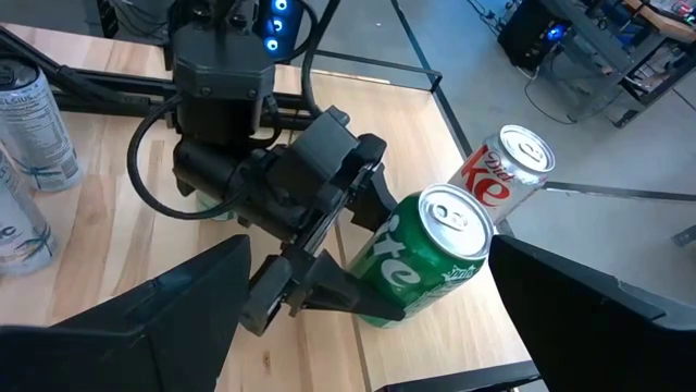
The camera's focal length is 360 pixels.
1. Should the camera swing left or right to bring the Diet Coke can at 502,167 toward the centre of the view?
right
2. Which would a tape measure from the camera show a bigger reading for, the Diet Coke can at 502,167 or the Sprite can at 427,254?
the Diet Coke can
3. Suppose you tipped the photo onto its side so its top edge faced right. Which of the Sprite can at 427,254 or the Diet Coke can at 502,167 would sit nearer the right edge?
the Diet Coke can
